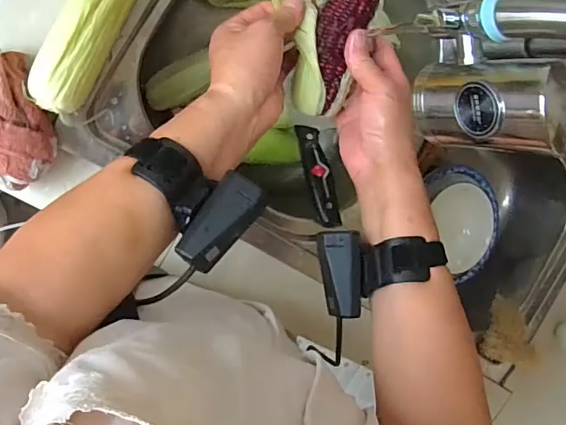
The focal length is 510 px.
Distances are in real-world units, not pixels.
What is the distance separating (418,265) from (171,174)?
19.9 cm

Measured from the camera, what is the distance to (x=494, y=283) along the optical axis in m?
0.777

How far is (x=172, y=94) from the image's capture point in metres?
0.566

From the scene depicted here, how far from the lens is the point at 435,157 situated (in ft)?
2.407

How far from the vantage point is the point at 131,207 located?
320 mm

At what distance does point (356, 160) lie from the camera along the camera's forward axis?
1.432 feet

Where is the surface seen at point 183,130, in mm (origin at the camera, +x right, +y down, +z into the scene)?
(-69, -59, 352)

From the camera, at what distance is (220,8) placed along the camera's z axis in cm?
60.1

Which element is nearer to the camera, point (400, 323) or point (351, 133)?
point (400, 323)

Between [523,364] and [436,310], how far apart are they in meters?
0.478

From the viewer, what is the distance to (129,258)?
1.068 feet

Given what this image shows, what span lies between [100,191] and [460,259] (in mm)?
589

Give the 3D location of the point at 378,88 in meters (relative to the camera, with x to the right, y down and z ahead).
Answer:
(0.080, -0.105, 0.410)

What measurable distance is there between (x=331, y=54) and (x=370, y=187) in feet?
0.405

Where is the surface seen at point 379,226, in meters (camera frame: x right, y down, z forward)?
(0.079, 0.010, 0.410)

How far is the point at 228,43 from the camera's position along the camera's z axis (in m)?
0.391

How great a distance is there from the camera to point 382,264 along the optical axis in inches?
15.68

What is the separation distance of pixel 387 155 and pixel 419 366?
16.9 cm

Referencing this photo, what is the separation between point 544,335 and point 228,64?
657 millimetres
